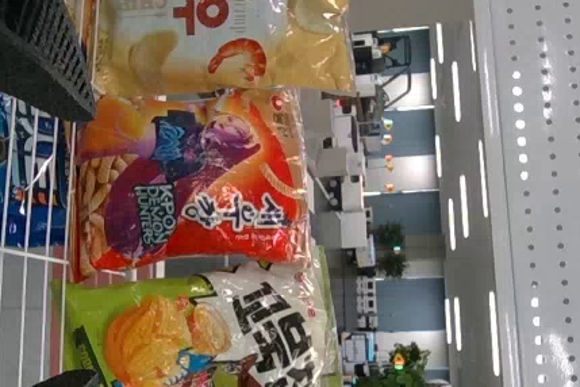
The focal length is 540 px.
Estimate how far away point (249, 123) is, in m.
0.45
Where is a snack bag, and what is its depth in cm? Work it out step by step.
Position in the image: (214, 6)
Edges: (102, 8), (347, 6)
Size in the image = sqrt((347 - 102)**2 + (8 - 6)**2) = 245 px
Physical size ~ 21.8 cm
Distance = focal length * physical size / size in the image = 540 * 21.8 / 245 = 48.0 cm
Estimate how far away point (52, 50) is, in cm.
12.8
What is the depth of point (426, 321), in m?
8.39
